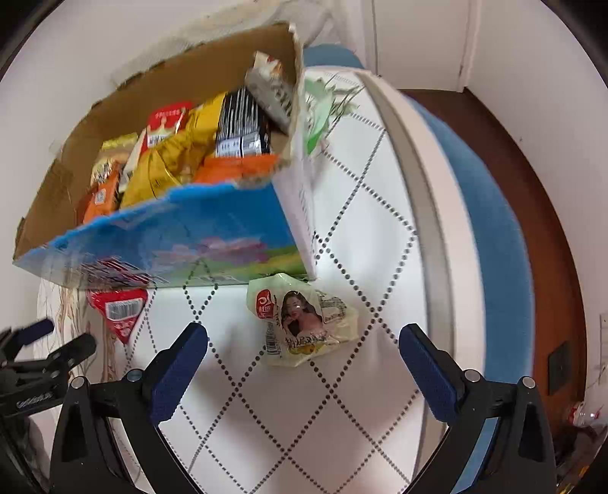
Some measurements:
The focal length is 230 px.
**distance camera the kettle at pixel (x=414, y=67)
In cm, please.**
Not in the image.

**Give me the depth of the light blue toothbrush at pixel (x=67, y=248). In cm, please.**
Not in frame.

**Report the depth value at the pale packet at pixel (x=304, y=321). In cm, please.**
About 13.9 cm.

